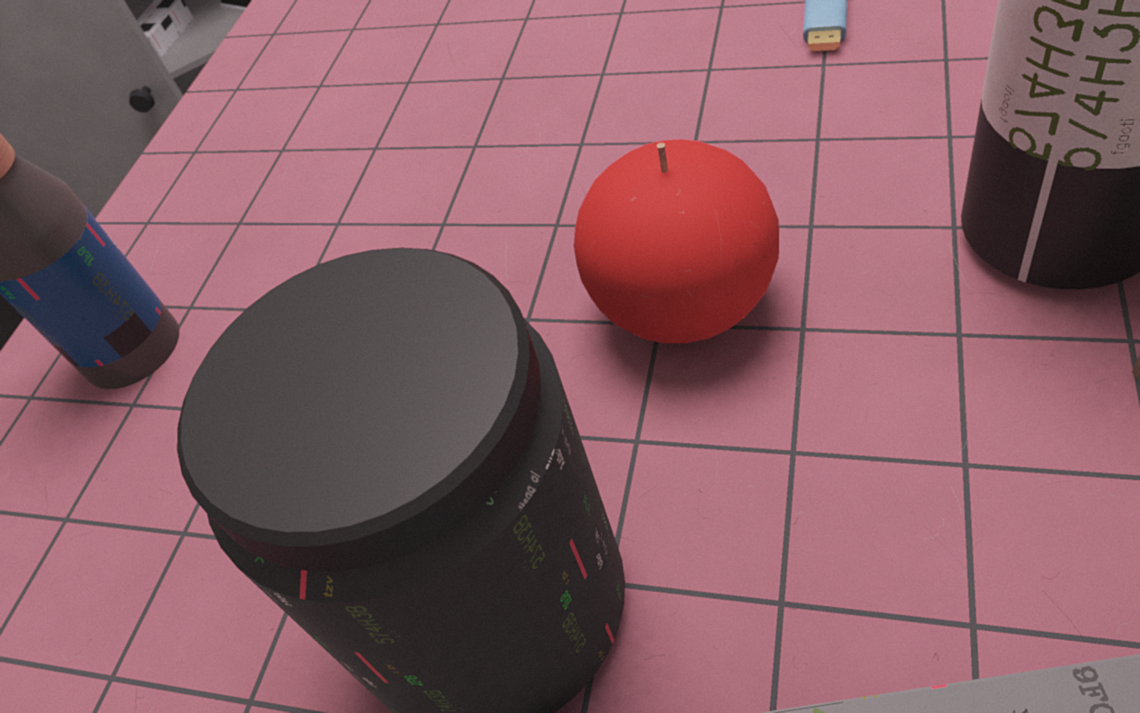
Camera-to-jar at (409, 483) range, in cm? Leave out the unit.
17.8

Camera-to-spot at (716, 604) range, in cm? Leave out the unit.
27.5

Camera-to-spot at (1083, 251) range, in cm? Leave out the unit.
29.8

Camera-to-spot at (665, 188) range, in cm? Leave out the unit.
29.5

